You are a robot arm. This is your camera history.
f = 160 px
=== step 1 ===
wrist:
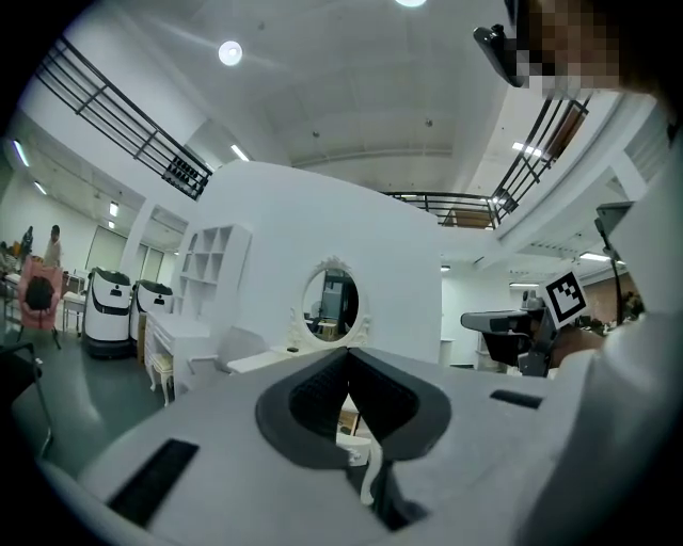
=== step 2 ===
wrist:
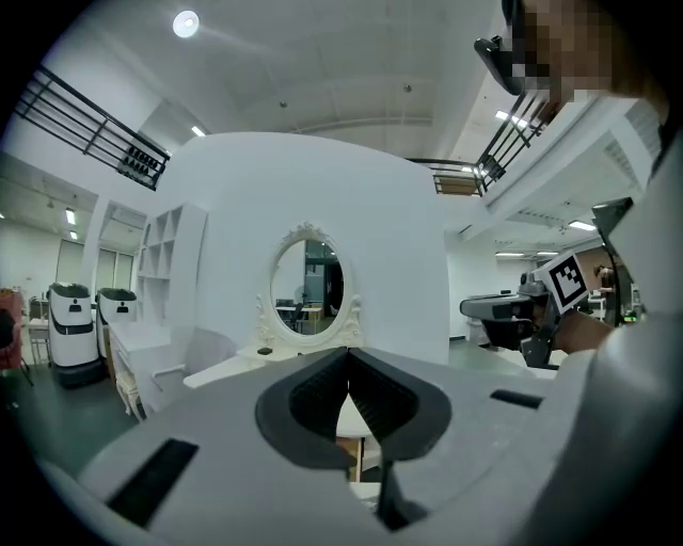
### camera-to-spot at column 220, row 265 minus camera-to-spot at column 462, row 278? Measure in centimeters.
-238 cm

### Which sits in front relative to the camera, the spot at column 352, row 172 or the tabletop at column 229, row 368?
The tabletop at column 229, row 368

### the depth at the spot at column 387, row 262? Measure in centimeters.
88 cm

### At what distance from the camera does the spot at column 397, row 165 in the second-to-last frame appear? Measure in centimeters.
462 cm

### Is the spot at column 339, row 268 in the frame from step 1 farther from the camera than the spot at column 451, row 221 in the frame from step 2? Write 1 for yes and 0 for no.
0

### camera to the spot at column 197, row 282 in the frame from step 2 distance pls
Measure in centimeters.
109 cm

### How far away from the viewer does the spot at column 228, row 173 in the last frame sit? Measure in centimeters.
123 cm

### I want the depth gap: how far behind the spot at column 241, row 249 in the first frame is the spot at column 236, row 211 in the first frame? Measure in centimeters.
32 cm

